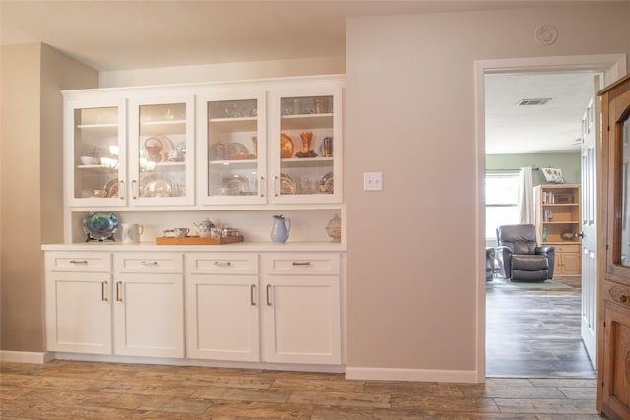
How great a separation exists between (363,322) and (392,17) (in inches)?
80.3

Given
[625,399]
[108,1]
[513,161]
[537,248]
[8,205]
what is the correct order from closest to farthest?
[625,399]
[108,1]
[8,205]
[537,248]
[513,161]

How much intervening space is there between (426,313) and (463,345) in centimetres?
31

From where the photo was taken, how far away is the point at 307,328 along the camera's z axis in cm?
273

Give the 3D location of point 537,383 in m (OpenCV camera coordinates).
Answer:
(1.44, 1.12, 2.57)

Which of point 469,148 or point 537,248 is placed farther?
point 537,248

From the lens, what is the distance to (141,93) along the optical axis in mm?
3123

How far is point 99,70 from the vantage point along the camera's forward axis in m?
3.58

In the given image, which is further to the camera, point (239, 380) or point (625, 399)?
point (239, 380)

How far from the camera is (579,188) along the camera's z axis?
764 centimetres

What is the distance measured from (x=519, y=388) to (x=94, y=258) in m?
3.09

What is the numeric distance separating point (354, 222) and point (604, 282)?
1416 millimetres

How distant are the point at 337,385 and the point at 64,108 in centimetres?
299

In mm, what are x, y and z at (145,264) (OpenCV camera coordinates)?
(-1258, 401, 2941)

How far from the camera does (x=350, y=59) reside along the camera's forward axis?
8.77 ft

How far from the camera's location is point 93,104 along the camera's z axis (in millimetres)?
3176

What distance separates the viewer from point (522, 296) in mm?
5445

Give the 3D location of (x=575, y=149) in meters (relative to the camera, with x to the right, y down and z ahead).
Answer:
(5.12, -1.20, 7.80)

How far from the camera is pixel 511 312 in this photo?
4531 millimetres

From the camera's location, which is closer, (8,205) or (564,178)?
(8,205)

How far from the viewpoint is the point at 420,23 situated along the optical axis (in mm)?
2617

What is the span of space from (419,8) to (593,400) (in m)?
2.59

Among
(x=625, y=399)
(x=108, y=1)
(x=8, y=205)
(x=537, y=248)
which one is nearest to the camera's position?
(x=625, y=399)
